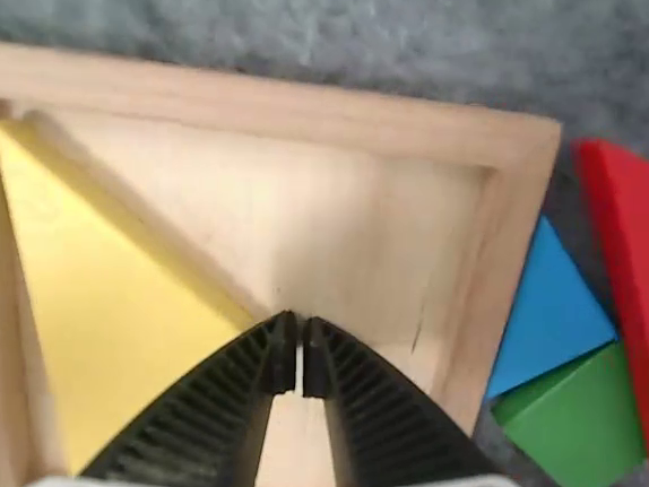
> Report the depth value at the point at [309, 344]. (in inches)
4.5 inches
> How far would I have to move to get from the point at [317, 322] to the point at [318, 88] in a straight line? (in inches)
2.1 inches
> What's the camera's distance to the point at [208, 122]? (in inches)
4.0 inches
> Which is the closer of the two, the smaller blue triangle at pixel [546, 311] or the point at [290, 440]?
the smaller blue triangle at pixel [546, 311]
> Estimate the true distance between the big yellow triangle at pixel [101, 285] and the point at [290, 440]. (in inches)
2.6 inches
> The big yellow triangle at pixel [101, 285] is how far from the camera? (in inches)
4.7 inches
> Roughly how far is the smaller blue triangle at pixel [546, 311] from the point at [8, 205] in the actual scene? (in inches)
4.9 inches
